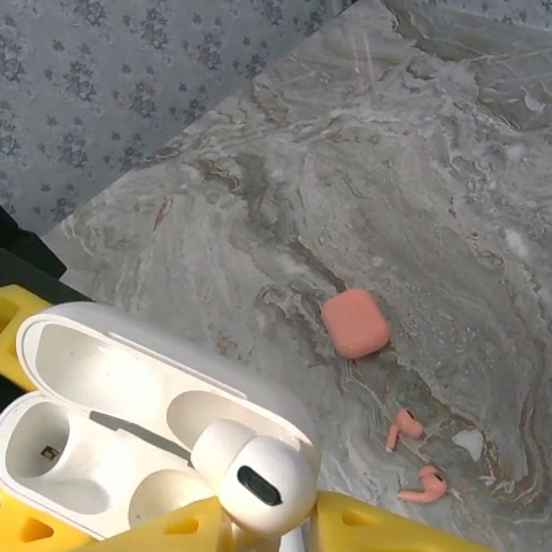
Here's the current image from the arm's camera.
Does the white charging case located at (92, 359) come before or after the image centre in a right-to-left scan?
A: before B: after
B

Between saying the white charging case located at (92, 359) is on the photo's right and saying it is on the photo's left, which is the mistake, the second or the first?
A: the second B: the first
B

